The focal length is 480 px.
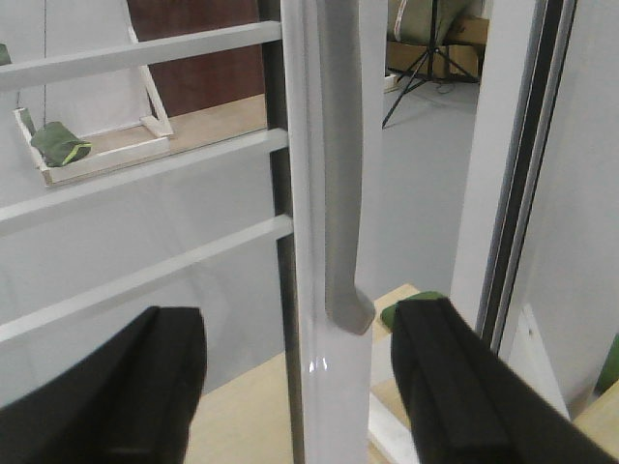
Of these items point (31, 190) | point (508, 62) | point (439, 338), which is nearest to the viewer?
point (439, 338)

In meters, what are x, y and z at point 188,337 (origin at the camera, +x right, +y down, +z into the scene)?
(-0.023, 0.027, 0.101)

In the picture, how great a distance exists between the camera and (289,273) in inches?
14.15

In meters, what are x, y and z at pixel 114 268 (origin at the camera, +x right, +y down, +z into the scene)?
(-0.107, 0.034, 0.282)

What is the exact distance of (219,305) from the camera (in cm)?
34.4

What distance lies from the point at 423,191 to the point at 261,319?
183.3cm

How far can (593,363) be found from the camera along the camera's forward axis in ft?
2.978

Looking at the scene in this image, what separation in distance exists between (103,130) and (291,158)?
0.366ft

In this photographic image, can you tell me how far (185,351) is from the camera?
0.097 meters

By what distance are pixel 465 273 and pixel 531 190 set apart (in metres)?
0.146

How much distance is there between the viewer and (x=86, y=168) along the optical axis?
0.823 feet

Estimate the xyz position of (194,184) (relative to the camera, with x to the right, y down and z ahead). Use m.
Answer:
(-0.061, -0.016, 0.287)

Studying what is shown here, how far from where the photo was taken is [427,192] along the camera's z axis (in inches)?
82.18

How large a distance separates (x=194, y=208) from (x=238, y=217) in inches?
1.22

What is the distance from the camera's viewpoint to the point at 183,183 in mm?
283

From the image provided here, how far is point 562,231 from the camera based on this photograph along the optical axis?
2.032 ft

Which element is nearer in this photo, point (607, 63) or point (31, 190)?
point (31, 190)

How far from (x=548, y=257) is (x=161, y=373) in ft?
2.100

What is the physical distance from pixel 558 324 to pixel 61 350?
0.723 metres

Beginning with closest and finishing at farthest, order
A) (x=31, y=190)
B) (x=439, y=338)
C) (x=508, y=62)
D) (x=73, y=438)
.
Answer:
(x=73, y=438) → (x=439, y=338) → (x=31, y=190) → (x=508, y=62)

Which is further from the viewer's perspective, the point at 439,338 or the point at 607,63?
the point at 607,63

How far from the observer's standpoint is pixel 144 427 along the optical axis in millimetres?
78

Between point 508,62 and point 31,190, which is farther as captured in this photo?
point 508,62
